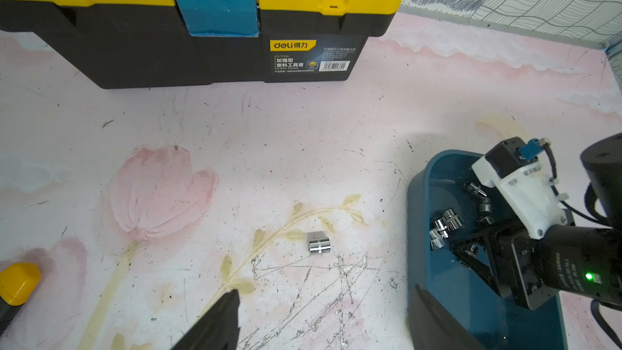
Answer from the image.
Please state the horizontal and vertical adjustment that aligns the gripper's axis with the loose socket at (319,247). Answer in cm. In the gripper's own frame, pointing the fingers straight at the loose socket at (319,247) calls for a shift of 0.8 centimetres left and 11.0 centimetres down.
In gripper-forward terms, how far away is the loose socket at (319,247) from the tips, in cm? In the gripper's forward direction, the gap from the tips to the loose socket at (319,247) measures 14.8 centimetres.
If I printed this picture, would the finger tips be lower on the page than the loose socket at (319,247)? Yes.
